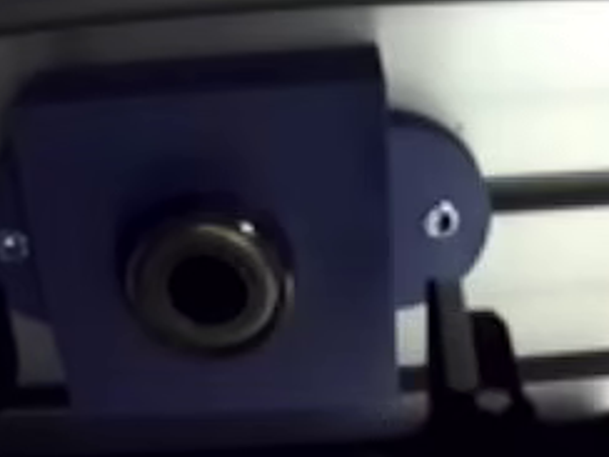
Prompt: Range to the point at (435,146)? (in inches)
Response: 7.9 inches

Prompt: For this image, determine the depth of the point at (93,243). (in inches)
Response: 7.6 inches

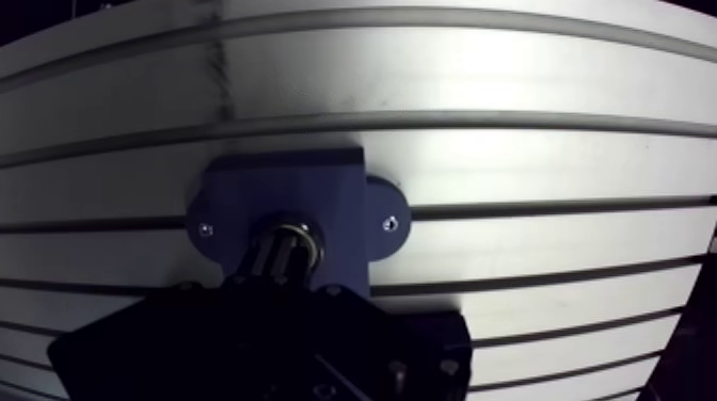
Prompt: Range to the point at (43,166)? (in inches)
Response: 7.9 inches

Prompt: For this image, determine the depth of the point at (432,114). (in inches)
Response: 7.7 inches

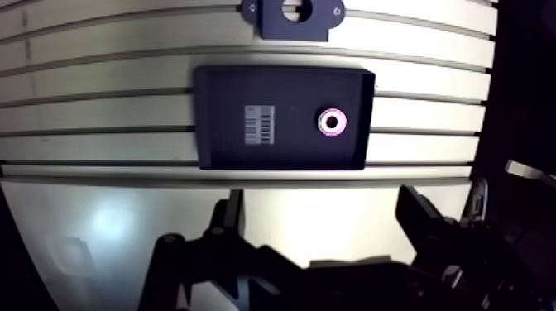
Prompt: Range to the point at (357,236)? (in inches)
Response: 18.3 inches

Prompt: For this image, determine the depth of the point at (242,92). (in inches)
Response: 14.8 inches

